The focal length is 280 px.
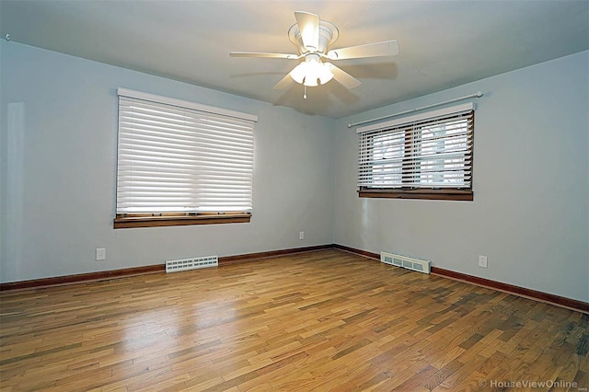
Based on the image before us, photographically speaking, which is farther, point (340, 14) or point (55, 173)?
point (55, 173)

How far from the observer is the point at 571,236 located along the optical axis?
106 inches

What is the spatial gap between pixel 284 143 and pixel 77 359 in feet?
11.9

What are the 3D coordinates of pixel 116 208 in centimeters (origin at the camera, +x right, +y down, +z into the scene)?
(-204, 14, 327)

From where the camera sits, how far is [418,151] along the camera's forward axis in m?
3.93

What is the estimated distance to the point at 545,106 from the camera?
2.86 m

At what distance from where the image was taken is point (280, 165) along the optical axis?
459cm

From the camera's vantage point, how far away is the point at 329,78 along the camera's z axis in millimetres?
2412

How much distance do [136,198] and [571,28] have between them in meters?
4.44

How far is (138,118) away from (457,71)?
3.67 metres

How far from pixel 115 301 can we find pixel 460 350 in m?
2.86

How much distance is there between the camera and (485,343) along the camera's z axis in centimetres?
201

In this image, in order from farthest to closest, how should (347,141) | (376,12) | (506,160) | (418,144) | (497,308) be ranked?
(347,141)
(418,144)
(506,160)
(497,308)
(376,12)

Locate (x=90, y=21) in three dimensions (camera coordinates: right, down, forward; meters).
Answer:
(-1.70, -1.45, 2.37)

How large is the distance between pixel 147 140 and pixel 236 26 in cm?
182

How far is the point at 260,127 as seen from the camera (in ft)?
14.3

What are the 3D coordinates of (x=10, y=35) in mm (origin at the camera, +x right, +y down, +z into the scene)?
(-2620, -1482, 2627)

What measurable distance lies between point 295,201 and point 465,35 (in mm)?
3125

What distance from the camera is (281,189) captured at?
4602 millimetres

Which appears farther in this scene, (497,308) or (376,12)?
(497,308)

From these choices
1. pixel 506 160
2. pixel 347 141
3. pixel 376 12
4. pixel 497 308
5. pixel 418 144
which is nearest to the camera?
pixel 376 12

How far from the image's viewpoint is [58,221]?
297cm
